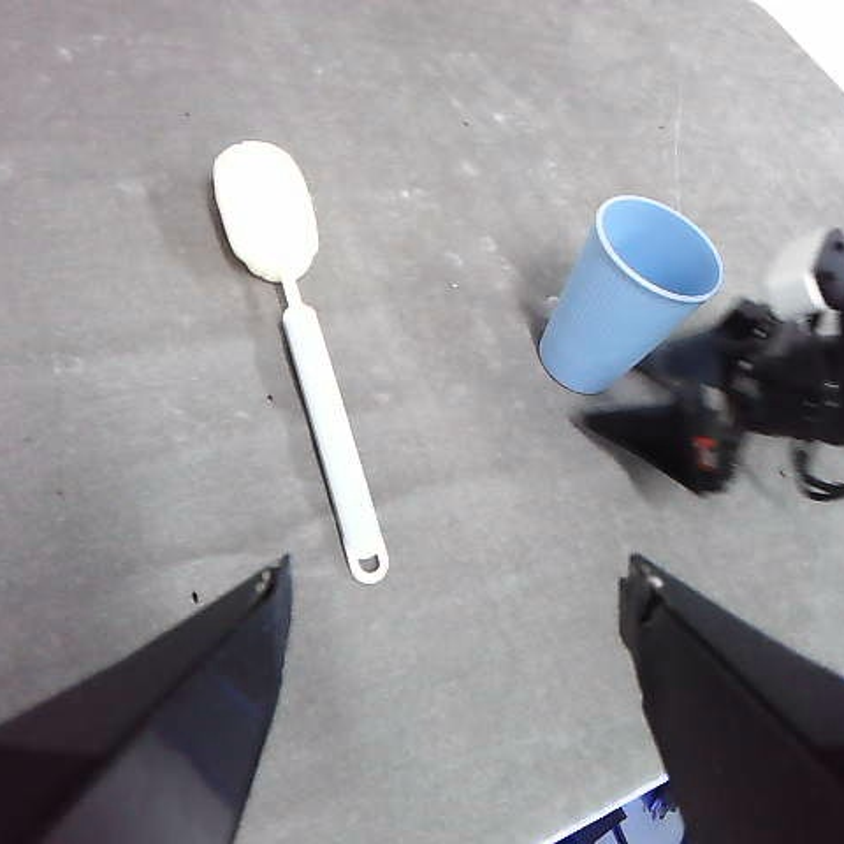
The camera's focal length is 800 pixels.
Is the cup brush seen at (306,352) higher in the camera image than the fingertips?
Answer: Yes.
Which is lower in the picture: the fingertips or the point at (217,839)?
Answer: In the picture, the point at (217,839) appears lower than the fingertips.
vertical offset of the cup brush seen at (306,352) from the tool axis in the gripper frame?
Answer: Move 0.045m down.
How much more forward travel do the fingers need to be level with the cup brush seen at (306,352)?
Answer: 0.308m in the pointing direction.
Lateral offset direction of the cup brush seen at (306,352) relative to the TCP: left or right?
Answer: Should be left.
